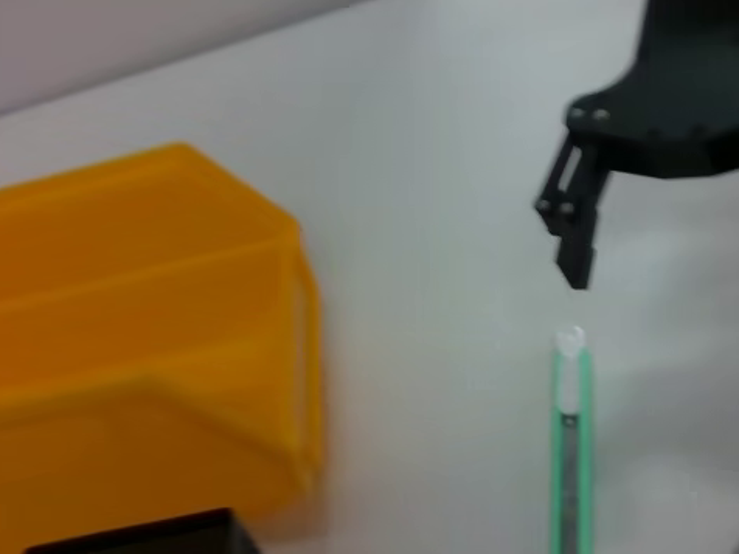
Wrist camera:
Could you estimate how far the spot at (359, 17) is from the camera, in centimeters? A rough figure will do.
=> 69cm
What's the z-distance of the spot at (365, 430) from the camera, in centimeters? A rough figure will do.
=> 43cm
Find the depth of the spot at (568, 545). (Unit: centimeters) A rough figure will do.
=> 36cm
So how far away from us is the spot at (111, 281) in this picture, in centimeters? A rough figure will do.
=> 46cm
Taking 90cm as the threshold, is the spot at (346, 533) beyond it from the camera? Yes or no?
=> no
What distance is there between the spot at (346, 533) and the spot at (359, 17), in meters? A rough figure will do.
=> 0.42m
